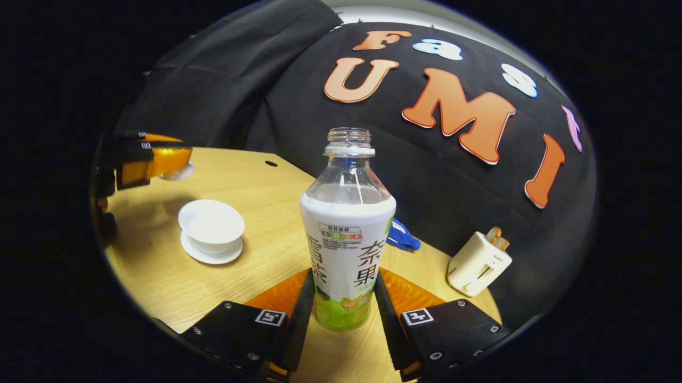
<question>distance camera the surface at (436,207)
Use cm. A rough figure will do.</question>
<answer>45 centimetres</answer>
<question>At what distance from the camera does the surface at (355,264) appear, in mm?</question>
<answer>94 millimetres</answer>
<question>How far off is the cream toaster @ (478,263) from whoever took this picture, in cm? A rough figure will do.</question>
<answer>26 centimetres</answer>
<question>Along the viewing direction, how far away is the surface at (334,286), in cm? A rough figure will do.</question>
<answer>10 centimetres</answer>
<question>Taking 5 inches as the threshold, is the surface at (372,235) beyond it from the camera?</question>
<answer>no</answer>
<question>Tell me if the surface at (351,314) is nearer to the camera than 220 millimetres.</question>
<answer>yes</answer>
